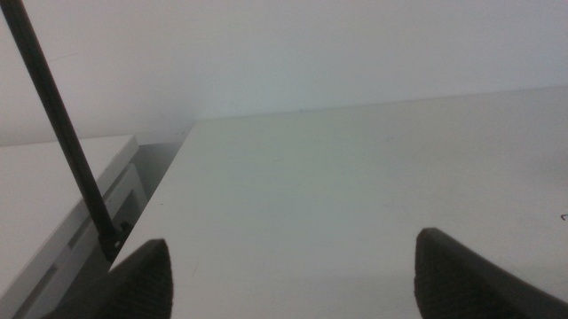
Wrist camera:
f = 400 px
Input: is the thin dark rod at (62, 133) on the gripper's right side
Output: no
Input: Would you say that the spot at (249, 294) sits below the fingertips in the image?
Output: yes
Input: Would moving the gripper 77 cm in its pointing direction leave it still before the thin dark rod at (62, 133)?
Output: no
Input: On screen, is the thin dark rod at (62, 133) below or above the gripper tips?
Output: above
